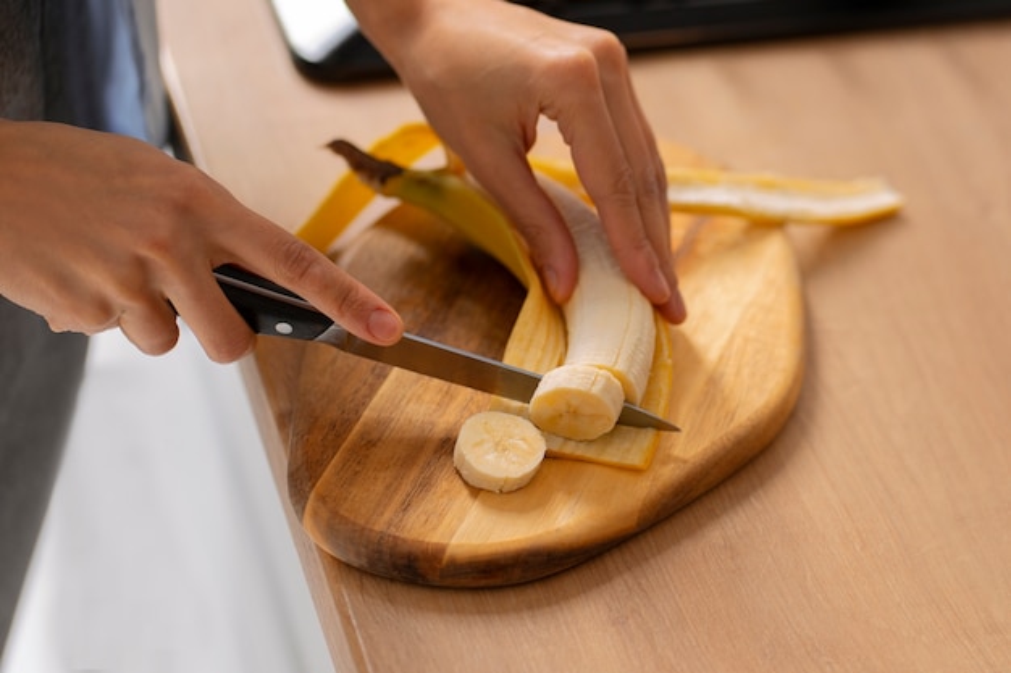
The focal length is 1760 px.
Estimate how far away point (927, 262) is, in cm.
71.4
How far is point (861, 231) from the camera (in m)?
0.73
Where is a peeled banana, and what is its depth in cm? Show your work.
Location: (536, 330)
Opposite edges: (394, 136), (637, 468)
Size in pixels = sqrt((637 - 394)**2 + (468 - 136)**2) = 411 px
Real size ~ 14.6 cm
Distance from the camera = focal length * real size / size in pixels = 1760 * 14.6 / 411 = 62.5 cm
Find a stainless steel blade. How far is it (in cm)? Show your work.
Location: (467, 370)
Opposite edges: (322, 334), (677, 428)
Size in pixels = sqrt((677 - 322)**2 + (428 - 334)**2) = 367 px
Real size ~ 12.7 cm
Distance from the camera = focal length * real size / size in pixels = 1760 * 12.7 / 367 = 60.9 cm
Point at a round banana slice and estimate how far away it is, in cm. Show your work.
Location: (577, 402)
Opposite edges: (530, 407), (624, 396)
Size in pixels = sqrt((624 - 530)**2 + (407 - 396)**2) = 95 px
Real size ~ 3.2 cm
Distance from the camera = focal length * real size / size in pixels = 1760 * 3.2 / 95 = 59.3 cm
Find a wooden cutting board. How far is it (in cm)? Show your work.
Location: (567, 502)
Opposite edges: (291, 473), (800, 338)
Size in pixels = sqrt((800 - 291)**2 + (473 - 338)**2) = 527 px
Real size ~ 18.4 cm
Distance from the camera = focal length * real size / size in pixels = 1760 * 18.4 / 527 = 61.4 cm
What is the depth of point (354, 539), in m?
0.57
